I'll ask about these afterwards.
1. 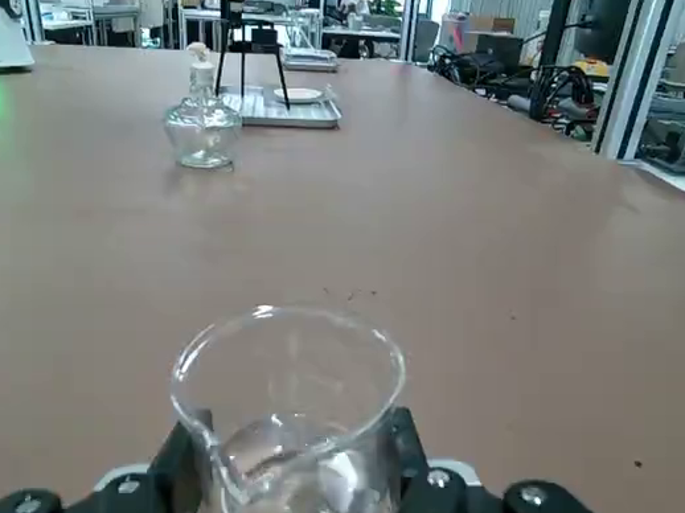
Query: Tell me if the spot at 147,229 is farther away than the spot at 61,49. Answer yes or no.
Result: no
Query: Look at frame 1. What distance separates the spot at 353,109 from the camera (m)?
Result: 0.861 meters
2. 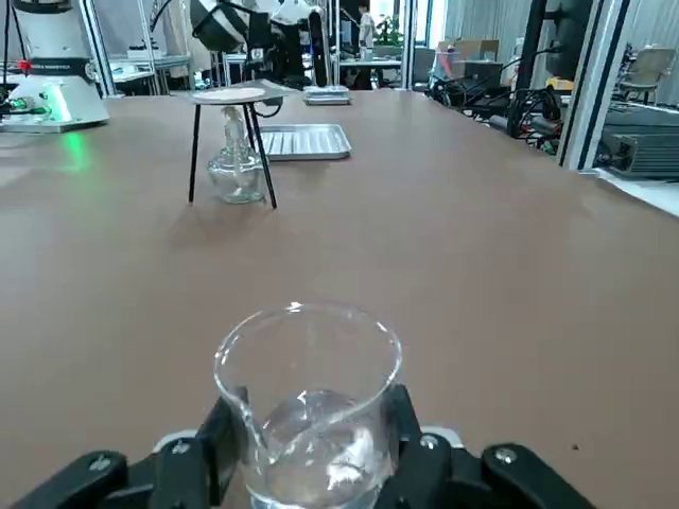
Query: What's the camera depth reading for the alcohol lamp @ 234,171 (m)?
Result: 0.493 meters
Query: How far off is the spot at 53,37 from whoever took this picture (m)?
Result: 0.897 meters
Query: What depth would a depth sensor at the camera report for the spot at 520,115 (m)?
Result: 0.906 meters
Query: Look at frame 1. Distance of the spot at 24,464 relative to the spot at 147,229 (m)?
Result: 0.211 meters
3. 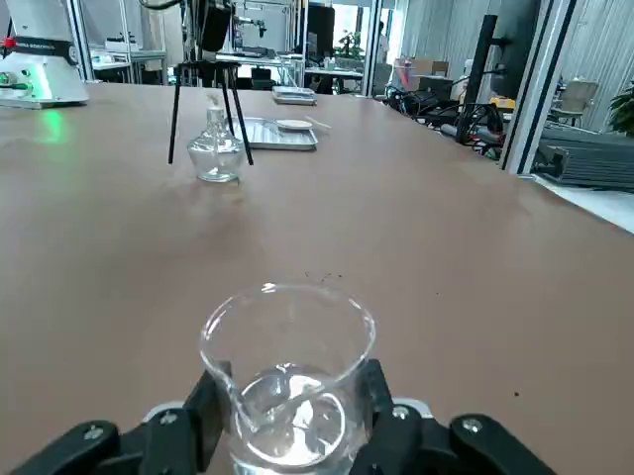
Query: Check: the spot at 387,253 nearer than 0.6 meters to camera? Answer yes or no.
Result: yes
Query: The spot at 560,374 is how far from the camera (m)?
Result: 0.243 meters
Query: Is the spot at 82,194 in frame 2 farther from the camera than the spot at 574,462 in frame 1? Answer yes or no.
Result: yes
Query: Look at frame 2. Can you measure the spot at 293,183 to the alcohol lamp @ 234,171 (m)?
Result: 0.115 meters
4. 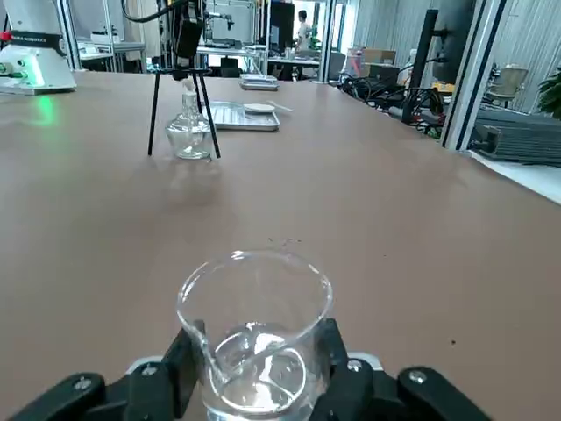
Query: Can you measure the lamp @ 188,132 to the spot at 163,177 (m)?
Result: 0.088 meters
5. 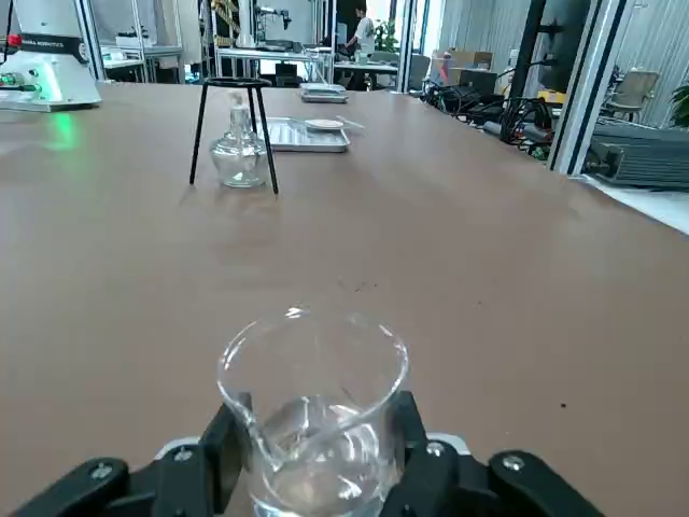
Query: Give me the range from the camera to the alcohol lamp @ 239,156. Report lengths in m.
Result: 0.505 meters
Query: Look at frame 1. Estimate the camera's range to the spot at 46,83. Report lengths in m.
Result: 0.882 meters
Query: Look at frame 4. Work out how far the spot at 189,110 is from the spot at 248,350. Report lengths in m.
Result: 0.426 meters
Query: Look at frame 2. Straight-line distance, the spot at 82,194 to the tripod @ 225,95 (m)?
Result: 0.254 meters
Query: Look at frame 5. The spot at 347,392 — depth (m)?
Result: 0.205 meters
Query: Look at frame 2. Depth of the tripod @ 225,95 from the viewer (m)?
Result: 0.471 meters
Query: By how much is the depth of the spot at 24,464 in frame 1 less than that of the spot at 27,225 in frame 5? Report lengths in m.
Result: 0.217 meters
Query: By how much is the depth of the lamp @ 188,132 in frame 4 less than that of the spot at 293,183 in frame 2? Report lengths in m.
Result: 0.090 meters
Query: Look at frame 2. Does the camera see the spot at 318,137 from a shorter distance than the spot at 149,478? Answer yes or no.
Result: no
